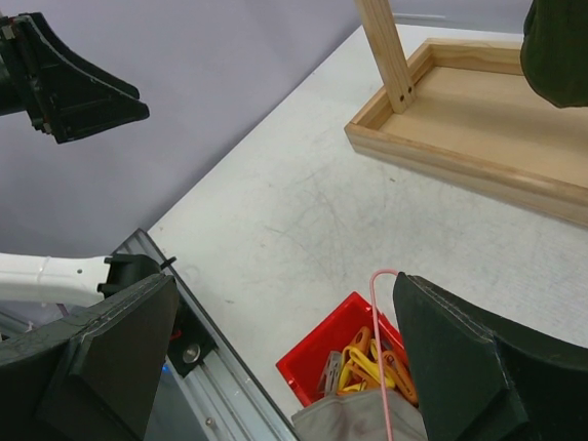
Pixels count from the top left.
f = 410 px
From the camera's viewpoint, the farther of pixel (506,286) and pixel (232,39) is pixel (232,39).
From the camera's viewpoint, the farther of pixel (329,309) and pixel (49,355) is pixel (329,309).
From the camera's viewpoint, the farther of pixel (203,295) and pixel (572,13) is pixel (203,295).
In this image, the depth of pixel (408,375) is roughly 41.0cm.
The straight-line distance between pixel (329,309) and pixel (232,39) is 56.6cm.
